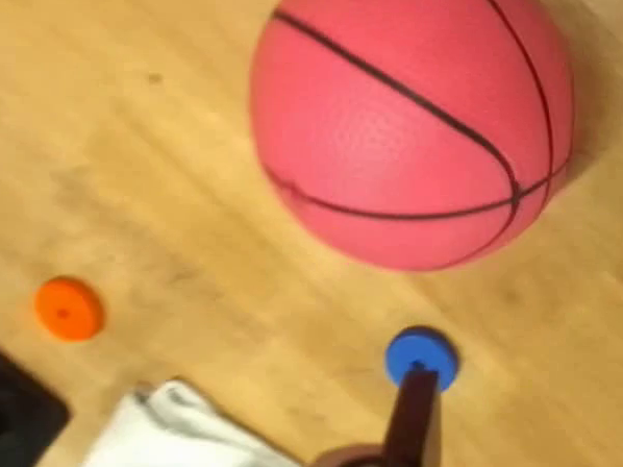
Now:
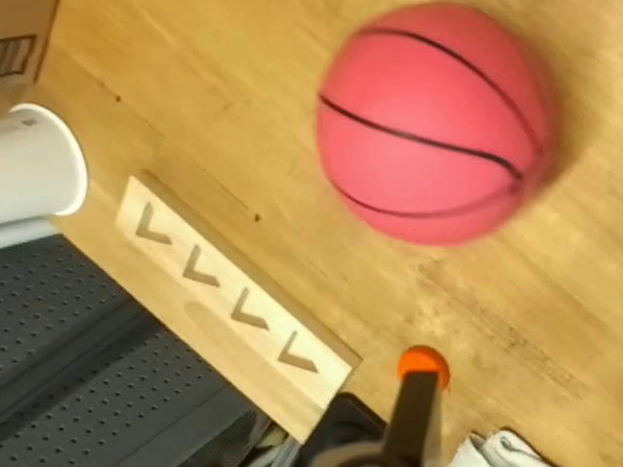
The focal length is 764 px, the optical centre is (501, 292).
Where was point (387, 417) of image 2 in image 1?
[30, 365]
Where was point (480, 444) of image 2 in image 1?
[145, 398]
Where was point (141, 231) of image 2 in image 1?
out of view
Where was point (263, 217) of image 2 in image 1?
out of view
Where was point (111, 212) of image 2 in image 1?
out of view
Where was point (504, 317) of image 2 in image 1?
[166, 243]
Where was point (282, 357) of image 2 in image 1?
out of view
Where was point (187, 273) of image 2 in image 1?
out of view
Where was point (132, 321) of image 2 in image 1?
out of view
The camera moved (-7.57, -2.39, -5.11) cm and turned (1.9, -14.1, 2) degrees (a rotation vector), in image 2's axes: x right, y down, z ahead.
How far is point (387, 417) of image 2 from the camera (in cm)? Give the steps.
Match in image 1: (30, 365)
Lens distortion: small
Without the rotation = (30, 365) rotated by (-1.9, 14.1, -2) degrees = (261, 393)
Disparity in x = 261 - 387 = -126 px
Pixels from centre = 261 - 501 = -240 px
Depth = (focal length * move right - pixels from centre * move ahead) / disparity = (764 * (-7.57) - (-240) * (-5.11)) / (-126) = (-5783.48 - 1226.4) / (-126) = -7009.88 / (-126) = 55.6 cm
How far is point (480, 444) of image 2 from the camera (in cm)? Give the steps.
Match in image 1: (145, 398)
Lens distortion: small
Without the rotation = (145, 398) rotated by (-1.9, 14.1, -2) degrees = (357, 423)
Disparity in x = 357 - 480 = -123 px
Pixels from centre = 357 - 501 = -144 px
Depth = (focal length * move right - pixels from centre * move ahead) / disparity = (764 * (-7.57) - (-144) * (-5.11)) / (-123) = (-5783.48 - 735.84) / (-123) = -6519.32 / (-123) = 53.0 cm
